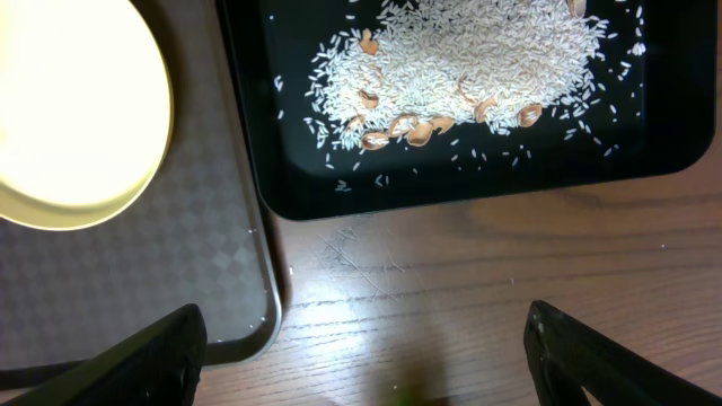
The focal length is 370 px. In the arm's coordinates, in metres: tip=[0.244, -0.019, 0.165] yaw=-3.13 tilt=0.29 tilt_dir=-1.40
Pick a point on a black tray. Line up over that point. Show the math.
Black tray: pixel (662, 139)
Going straight down, the gripper lands at: (370, 214)
Error right in the image ≈ 0.198 m
Error up in the image ≈ 0.056 m
Image right, in the arm's axes = (cos(yaw), sin(yaw)) = (cos(-3.13), sin(-3.13)) = (-1.000, -0.012)
Image up, in the arm's axes = (-sin(yaw), cos(yaw)) = (0.012, -1.000)
Move = error right × image right + error up × image up = 0.198 × (-1.000, -0.012) + 0.056 × (0.012, -1.000) = (-0.197, -0.058) m
Goal = tip + move = (0.244, -0.019) + (-0.197, -0.058) = (0.047, -0.077) m
Distance to move = √((-0.197)² + (-0.058)²) = 0.205 m
Lined up before moving (within 0.02 m)? 0.205 ≥ 0.02, so no
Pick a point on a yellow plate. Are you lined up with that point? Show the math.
Yellow plate: pixel (86, 100)
Going straight down, the gripper lands at: (370, 214)
Error right in the image ≈ -0.210 m
Error up in the image ≈ 0.081 m
Image right, in the arm's axes = (cos(yaw), sin(yaw)) = (cos(-3.13), sin(-3.13)) = (-1.000, -0.012)
Image up, in the arm's axes = (-sin(yaw), cos(yaw)) = (0.012, -1.000)
Move = error right × image right + error up × image up = -0.210 × (-1.000, -0.012) + 0.081 × (0.012, -1.000) = (0.211, -0.078) m
Goal = tip + move = (0.244, -0.019) + (0.211, -0.078) = (0.455, -0.097) m
Distance to move = √(0.211² + (-0.078)²) = 0.225 m
Lined up (within 0.02 m)? 0.225 ≥ 0.02, so no
